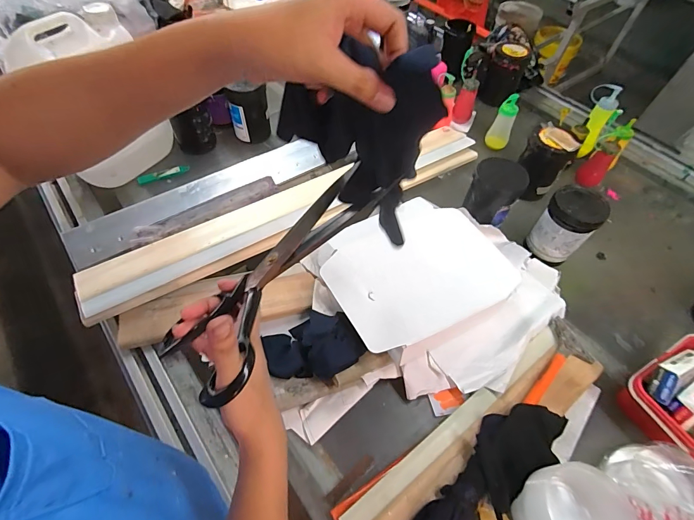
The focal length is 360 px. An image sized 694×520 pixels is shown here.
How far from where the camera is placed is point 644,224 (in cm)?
86.7

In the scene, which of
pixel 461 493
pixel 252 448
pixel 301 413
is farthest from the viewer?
pixel 301 413

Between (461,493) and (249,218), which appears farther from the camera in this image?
(249,218)

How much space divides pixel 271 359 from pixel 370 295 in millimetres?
203

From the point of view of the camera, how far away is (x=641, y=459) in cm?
55.4

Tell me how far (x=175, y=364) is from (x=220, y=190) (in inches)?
15.85

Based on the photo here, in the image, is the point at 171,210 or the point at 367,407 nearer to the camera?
the point at 367,407

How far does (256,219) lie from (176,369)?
32.9cm

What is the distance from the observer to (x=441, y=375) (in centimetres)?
63.6

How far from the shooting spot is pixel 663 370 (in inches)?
21.98

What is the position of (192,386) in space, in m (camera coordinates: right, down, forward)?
(-0.274, 0.223, 0.639)

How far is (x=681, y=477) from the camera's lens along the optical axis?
0.519 metres

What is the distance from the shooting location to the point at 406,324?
0.599m

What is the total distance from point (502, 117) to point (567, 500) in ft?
2.752

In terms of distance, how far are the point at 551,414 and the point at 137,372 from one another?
2.292 ft

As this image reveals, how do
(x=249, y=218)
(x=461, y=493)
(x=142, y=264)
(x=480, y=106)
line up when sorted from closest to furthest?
(x=461, y=493), (x=142, y=264), (x=249, y=218), (x=480, y=106)

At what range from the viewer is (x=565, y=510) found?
1.631 feet

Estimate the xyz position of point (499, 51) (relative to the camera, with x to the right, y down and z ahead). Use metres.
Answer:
(0.444, -0.608, 1.054)

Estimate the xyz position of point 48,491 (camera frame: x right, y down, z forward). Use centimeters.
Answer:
(-19.7, 15.3, 23.8)

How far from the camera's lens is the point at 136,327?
642 mm

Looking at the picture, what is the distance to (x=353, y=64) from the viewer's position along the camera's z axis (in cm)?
26.9

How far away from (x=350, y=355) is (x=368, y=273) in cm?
15.0

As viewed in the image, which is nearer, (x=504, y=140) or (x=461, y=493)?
(x=461, y=493)
